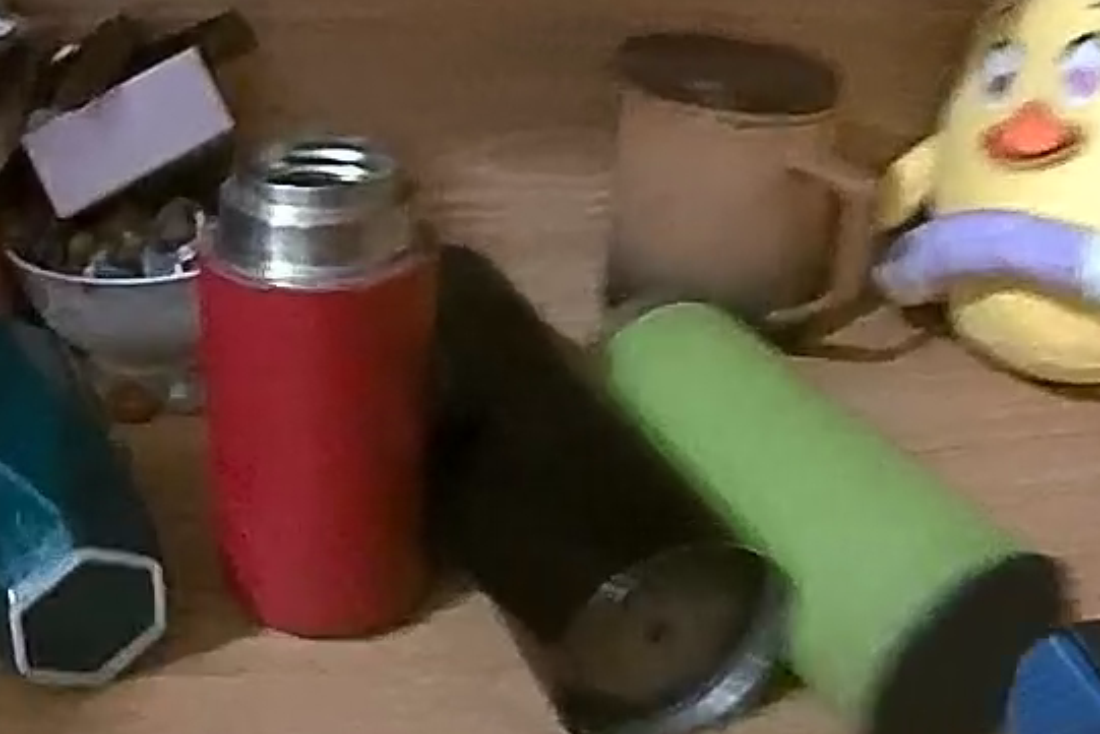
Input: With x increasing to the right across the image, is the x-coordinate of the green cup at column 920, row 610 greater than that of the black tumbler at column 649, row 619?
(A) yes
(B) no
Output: (A)
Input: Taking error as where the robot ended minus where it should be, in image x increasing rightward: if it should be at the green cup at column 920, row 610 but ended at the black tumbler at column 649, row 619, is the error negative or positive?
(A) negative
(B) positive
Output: (A)
